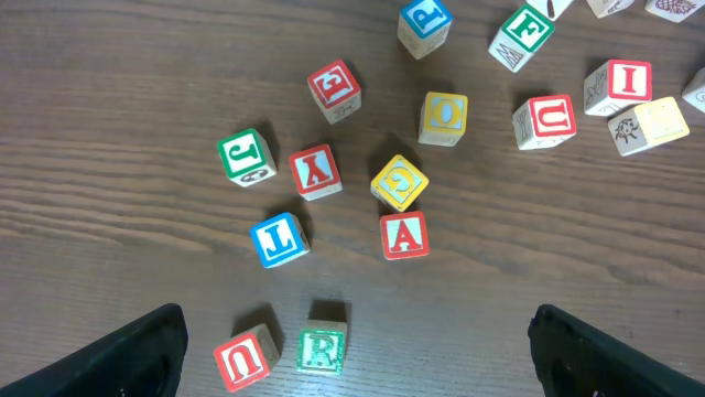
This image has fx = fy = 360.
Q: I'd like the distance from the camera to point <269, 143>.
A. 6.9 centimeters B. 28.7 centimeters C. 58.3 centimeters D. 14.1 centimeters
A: B.
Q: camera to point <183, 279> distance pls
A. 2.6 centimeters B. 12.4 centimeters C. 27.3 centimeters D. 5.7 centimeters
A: C.
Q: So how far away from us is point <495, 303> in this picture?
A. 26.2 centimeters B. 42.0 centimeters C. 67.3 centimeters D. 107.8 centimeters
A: A.
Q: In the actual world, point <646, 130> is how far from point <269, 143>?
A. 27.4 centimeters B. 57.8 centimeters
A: A.
